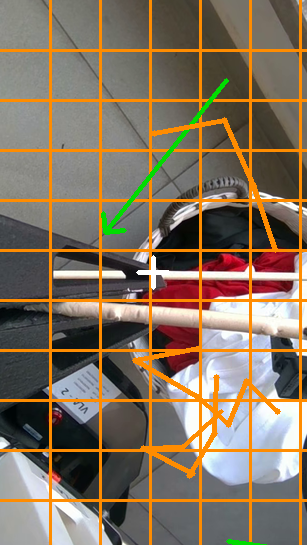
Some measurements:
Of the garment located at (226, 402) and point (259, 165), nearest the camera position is the garment located at (226, 402).
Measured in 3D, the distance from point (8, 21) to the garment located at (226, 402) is 797 mm.
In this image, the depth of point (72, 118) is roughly 712 mm.
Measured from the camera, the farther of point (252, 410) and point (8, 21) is point (8, 21).
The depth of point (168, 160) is 761 mm.
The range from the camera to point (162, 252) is 538 mm.
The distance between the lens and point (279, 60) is 585 mm.
